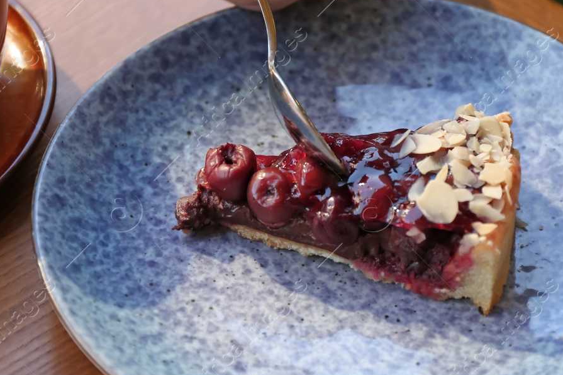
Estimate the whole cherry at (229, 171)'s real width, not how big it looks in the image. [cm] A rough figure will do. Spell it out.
two centimetres
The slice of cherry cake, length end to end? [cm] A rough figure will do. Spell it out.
twelve centimetres
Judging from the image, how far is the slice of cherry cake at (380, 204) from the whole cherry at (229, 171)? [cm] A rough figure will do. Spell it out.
five centimetres
